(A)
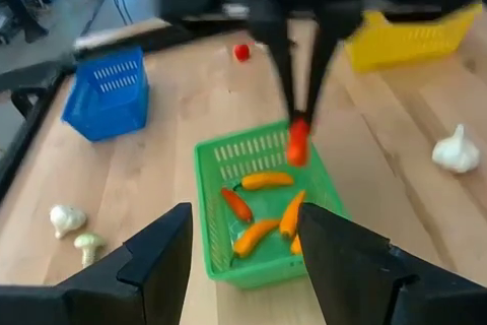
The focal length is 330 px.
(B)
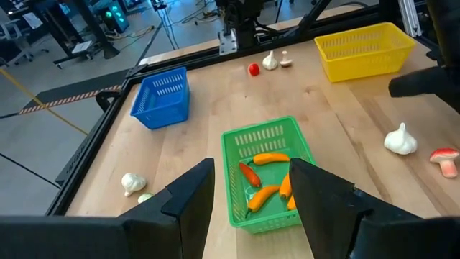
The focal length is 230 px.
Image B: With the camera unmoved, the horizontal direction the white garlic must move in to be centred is left.
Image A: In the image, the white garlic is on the right.
